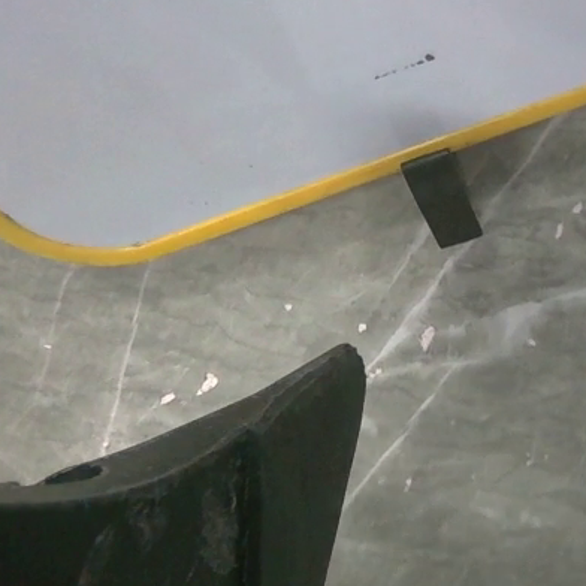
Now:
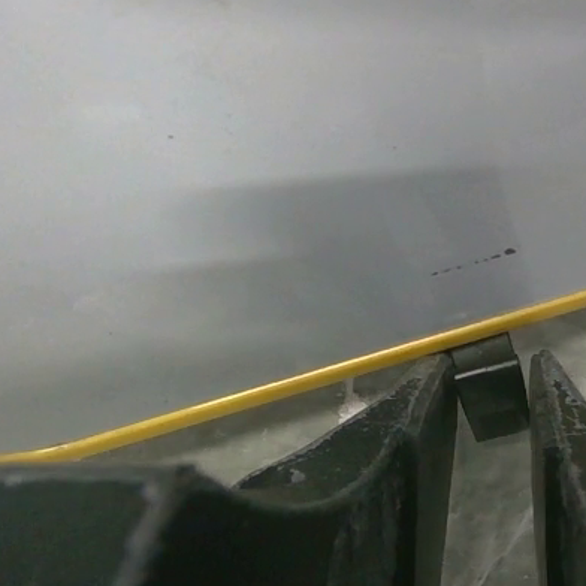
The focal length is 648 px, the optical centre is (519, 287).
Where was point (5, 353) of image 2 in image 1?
out of view
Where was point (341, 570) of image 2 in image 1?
on the gripper
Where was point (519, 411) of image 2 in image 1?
moved
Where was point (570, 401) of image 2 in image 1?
on the gripper
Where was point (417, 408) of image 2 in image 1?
on the gripper
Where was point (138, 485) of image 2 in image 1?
on the gripper
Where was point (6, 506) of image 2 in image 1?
on the gripper
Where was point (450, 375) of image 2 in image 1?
on the gripper
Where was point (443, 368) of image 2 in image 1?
on the gripper
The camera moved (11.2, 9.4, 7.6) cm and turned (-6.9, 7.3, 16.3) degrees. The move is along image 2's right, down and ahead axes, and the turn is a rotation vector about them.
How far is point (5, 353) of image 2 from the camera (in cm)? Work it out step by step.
Same point in image 1: out of view, so can't triangulate
Depth ≈ 13.1 cm
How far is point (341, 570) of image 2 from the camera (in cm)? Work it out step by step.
Same point in image 1: it moves with the camera, so can't triangulate
Depth ≈ 6.0 cm
